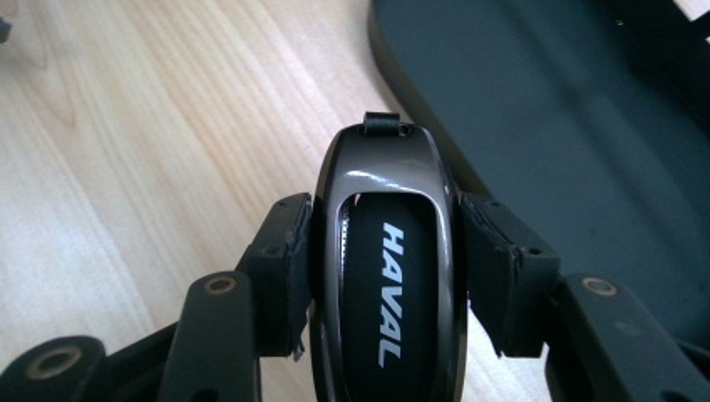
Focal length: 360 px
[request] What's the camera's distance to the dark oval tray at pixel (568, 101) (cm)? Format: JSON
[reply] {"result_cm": 22.1}
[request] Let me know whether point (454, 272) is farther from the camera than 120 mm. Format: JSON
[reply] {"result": false}
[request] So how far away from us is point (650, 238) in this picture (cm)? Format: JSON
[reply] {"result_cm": 20.9}
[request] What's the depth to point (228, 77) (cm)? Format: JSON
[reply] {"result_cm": 21.1}
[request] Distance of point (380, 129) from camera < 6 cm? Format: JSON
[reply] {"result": false}
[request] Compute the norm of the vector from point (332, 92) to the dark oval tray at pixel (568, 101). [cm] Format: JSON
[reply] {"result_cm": 14.4}
